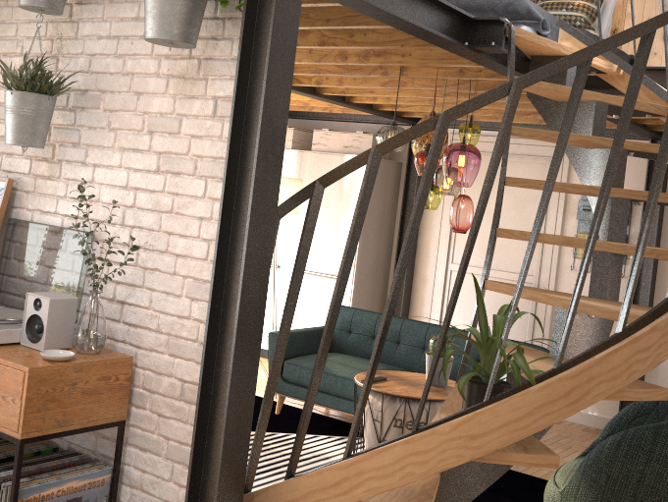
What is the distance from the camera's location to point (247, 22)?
113 inches

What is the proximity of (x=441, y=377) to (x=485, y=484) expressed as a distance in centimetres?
174

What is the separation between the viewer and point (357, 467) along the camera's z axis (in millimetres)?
2842

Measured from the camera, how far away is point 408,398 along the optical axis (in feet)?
15.3

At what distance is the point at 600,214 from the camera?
2777 millimetres

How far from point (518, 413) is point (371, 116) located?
19.1 feet

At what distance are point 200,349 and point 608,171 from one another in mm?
1513

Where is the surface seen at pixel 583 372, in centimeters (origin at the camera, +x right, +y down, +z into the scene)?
(79, 39, 274)

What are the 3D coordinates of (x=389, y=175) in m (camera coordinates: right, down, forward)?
(0.52, -0.70, 8.00)

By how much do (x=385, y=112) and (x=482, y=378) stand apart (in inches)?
187

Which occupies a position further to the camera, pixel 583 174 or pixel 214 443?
pixel 583 174

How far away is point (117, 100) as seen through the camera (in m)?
3.36

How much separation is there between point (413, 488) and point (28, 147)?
2077 millimetres

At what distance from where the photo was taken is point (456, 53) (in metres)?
3.99

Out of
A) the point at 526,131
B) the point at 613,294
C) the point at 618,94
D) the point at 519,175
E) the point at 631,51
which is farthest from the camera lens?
the point at 519,175

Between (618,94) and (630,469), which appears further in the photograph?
(618,94)

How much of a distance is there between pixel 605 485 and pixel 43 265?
8.05 feet

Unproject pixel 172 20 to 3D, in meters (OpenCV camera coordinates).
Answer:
(-0.53, -0.76, 2.86)

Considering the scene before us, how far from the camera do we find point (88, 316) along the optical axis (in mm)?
3157

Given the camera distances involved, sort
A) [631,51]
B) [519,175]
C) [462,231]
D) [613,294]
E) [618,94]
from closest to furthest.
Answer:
[613,294] < [618,94] < [462,231] < [631,51] < [519,175]

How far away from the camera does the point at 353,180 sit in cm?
778

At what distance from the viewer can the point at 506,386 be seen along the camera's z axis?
2945 millimetres

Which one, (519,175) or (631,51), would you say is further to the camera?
(519,175)
